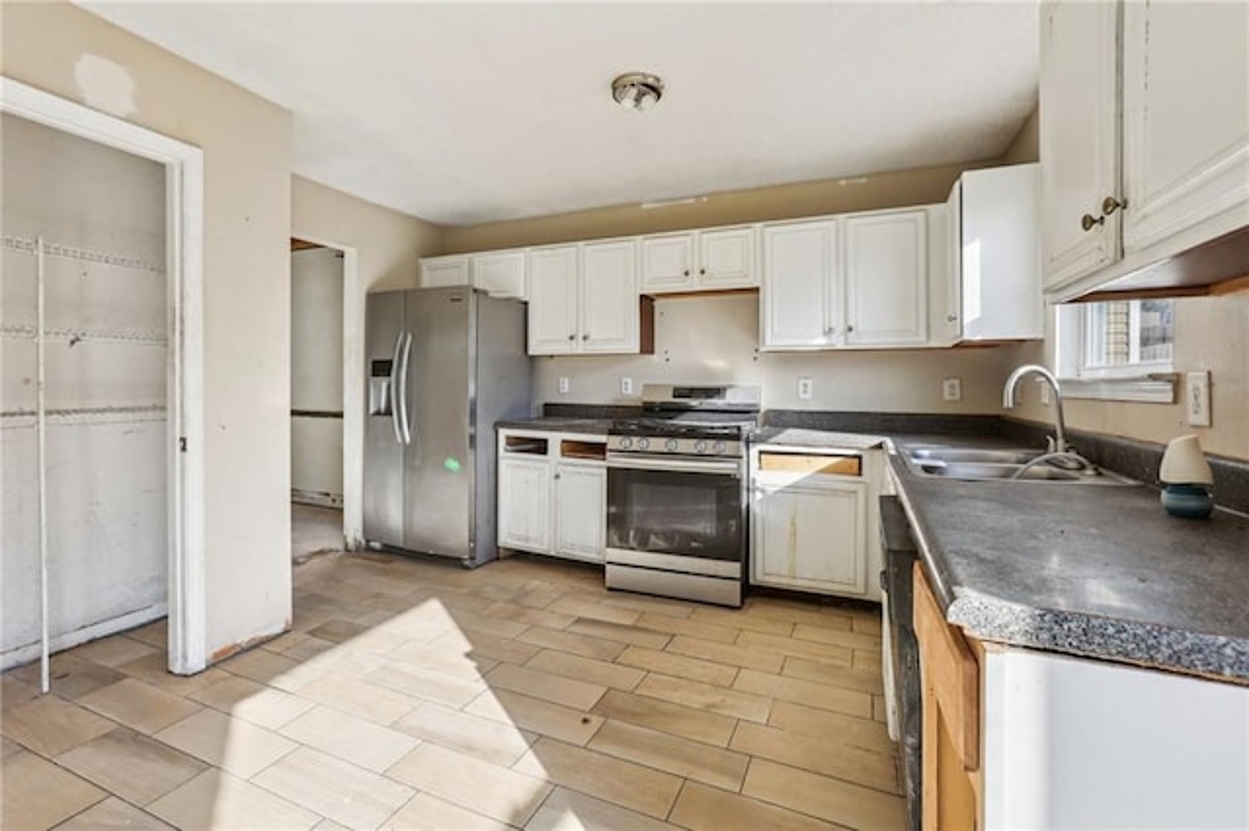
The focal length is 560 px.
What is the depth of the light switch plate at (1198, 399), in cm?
130.3
